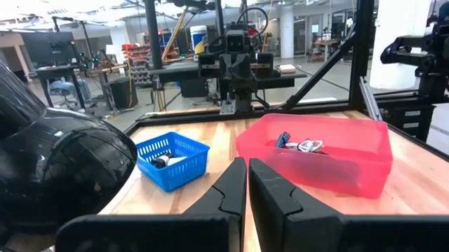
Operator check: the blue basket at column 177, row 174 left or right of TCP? Left
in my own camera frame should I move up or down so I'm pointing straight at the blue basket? Down
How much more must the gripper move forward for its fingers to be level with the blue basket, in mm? 298 mm
